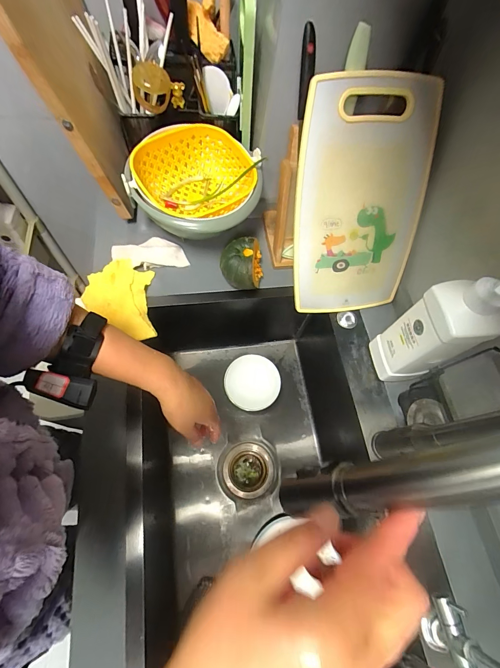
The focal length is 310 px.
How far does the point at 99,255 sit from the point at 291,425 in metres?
0.86

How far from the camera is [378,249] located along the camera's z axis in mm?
579

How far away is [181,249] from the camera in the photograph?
647 mm

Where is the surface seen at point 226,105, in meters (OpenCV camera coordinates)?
(-0.047, -0.446, 0.615)

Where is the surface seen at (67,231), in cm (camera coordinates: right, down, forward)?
(-59.5, -33.5, 102.3)

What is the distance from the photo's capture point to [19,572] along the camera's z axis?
20.5 cm

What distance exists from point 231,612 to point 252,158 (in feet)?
2.15

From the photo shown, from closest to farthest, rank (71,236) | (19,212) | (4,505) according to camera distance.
(4,505) < (19,212) < (71,236)

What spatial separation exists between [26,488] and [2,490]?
0.03 meters

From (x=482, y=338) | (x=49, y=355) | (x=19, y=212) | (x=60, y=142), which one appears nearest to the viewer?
(x=49, y=355)

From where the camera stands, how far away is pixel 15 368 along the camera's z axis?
1.098 ft

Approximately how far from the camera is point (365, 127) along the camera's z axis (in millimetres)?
473

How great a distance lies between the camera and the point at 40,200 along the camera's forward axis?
3.098 ft

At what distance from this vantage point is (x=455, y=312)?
40.6 cm

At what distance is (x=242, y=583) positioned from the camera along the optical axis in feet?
0.50

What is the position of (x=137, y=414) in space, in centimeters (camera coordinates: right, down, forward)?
(-19.7, 14.0, 55.0)

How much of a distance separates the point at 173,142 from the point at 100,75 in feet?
0.50

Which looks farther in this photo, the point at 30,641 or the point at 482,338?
the point at 30,641

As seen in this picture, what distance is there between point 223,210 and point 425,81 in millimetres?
355

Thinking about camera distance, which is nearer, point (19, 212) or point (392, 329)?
point (392, 329)

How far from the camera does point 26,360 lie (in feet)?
1.08

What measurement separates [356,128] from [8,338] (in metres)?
0.53

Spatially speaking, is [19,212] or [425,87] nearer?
[425,87]
